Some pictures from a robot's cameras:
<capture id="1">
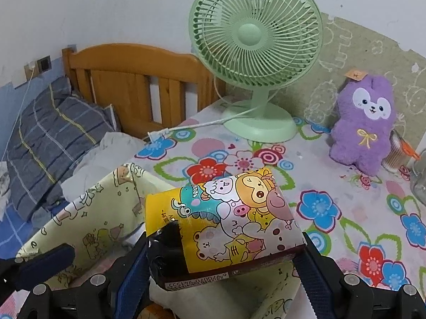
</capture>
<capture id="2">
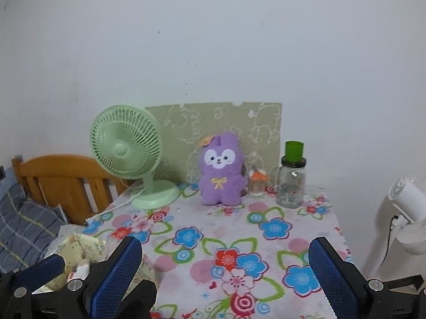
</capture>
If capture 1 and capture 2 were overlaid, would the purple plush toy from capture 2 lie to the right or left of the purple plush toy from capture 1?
left

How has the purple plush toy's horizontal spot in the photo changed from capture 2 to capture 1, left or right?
right

